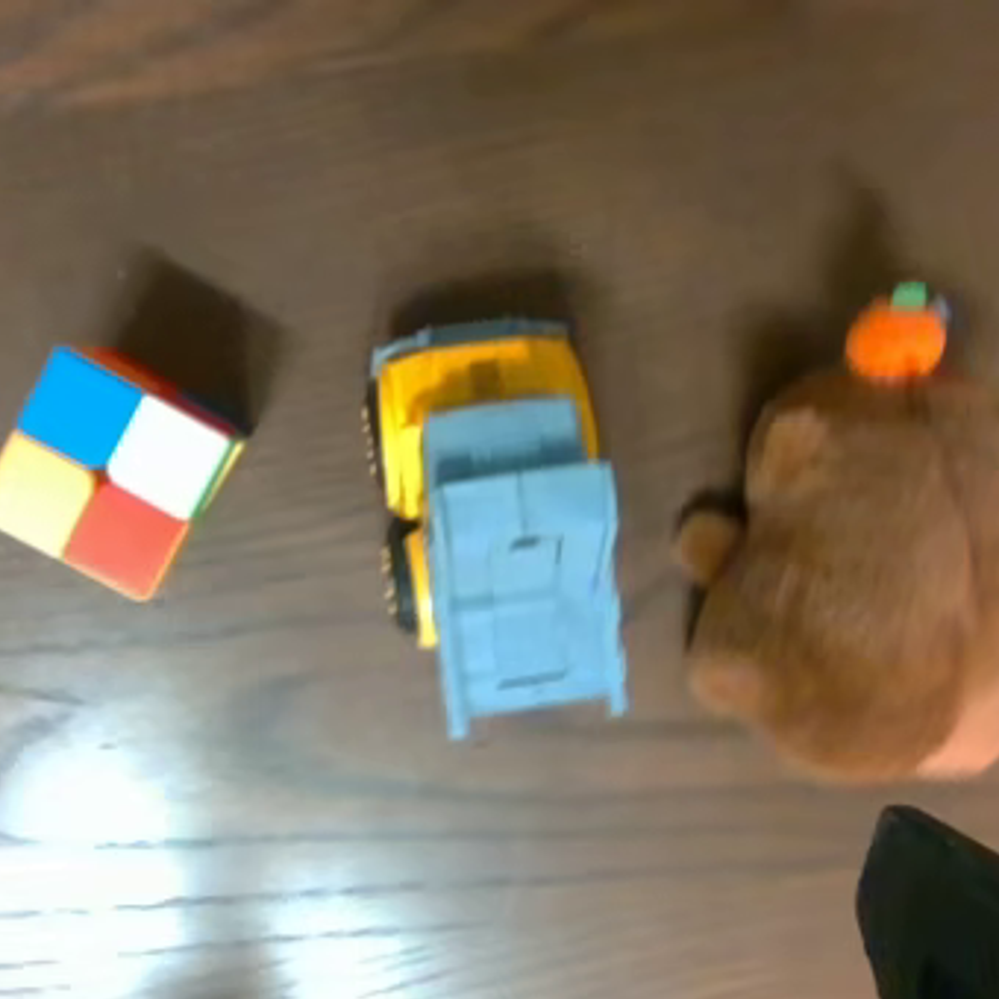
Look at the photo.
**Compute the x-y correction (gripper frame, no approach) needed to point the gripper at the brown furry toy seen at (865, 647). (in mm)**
Move the gripper 121 millimetres to the right and 59 millimetres down.

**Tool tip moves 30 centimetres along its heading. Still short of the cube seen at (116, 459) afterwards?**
no

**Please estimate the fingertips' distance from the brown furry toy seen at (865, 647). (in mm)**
The gap is 192 millimetres.

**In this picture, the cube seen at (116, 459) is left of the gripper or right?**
Left, I think.

